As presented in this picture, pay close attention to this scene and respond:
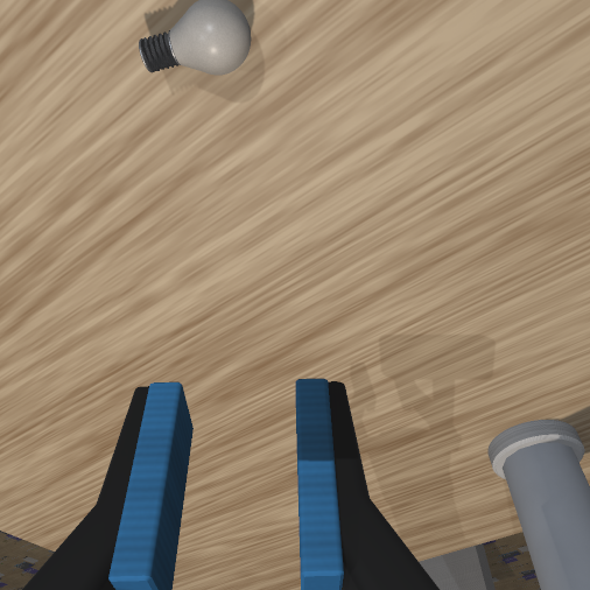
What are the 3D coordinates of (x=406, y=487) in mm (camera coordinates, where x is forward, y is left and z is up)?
(618, -128, -221)

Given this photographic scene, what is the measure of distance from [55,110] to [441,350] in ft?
1.113

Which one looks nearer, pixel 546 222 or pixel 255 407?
pixel 546 222

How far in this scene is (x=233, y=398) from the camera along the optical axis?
500mm

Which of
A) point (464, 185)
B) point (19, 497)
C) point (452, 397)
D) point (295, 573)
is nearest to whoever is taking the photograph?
point (464, 185)

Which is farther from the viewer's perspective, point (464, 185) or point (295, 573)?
point (295, 573)

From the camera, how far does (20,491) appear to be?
23.98 inches

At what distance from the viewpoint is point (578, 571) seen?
1.421 ft

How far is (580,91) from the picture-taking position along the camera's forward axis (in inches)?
12.33

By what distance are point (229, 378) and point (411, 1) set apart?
1.065 ft

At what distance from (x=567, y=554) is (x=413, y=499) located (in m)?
0.211

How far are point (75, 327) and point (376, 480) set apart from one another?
36.7 centimetres

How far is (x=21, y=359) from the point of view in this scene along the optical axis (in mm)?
460

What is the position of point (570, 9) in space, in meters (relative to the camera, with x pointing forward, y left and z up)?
(0.284, -0.144, 0.149)

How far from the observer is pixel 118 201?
0.357m

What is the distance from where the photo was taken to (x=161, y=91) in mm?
309

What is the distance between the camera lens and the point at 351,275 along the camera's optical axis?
0.403 m

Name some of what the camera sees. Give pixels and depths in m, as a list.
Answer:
- bulb (201,40): 0.258 m
